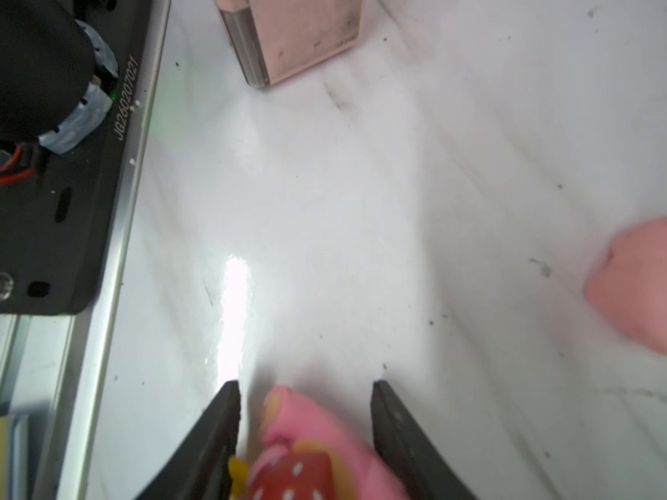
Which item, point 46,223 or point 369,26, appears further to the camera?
point 369,26

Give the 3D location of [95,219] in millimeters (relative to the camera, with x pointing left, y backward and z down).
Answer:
(105, -112, -13)

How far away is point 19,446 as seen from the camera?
0.310 feet

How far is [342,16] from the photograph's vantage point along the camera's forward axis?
0.365ft

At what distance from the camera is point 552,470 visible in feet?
0.335

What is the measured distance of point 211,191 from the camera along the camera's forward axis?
12.2cm

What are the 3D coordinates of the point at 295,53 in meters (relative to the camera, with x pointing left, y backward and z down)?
(0.017, -0.116, -0.080)

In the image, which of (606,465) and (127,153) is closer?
(606,465)

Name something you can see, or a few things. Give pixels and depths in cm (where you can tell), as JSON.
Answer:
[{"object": "pale pink block", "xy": [294, 38], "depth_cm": 11.0}, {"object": "red strawberry", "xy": [296, 481]}, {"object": "pink pig", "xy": [659, 286]}]

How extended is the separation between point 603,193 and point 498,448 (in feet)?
0.318

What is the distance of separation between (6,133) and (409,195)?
0.174 metres

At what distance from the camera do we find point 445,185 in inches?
4.75

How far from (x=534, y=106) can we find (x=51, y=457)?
23.8 cm

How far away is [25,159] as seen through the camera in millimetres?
111

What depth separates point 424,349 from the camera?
4.28 inches

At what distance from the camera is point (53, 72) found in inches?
3.90

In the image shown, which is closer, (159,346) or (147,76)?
(159,346)
